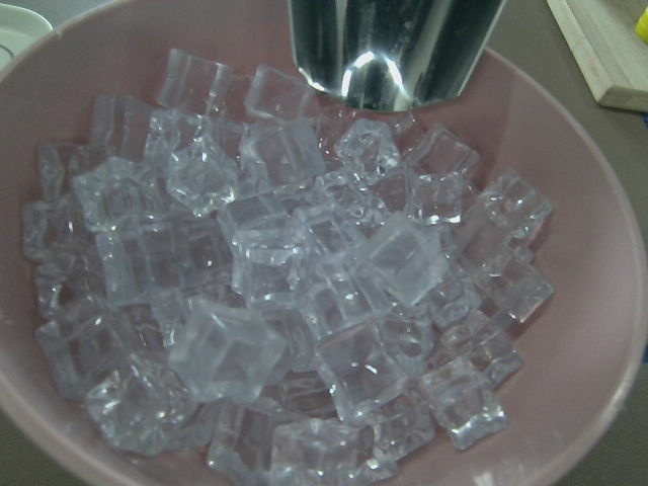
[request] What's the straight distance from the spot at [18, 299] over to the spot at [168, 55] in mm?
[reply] 112 millimetres
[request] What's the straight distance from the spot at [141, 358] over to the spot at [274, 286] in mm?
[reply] 46 millimetres
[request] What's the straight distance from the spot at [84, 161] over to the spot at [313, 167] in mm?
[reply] 82 millimetres
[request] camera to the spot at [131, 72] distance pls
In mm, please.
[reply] 182 millimetres
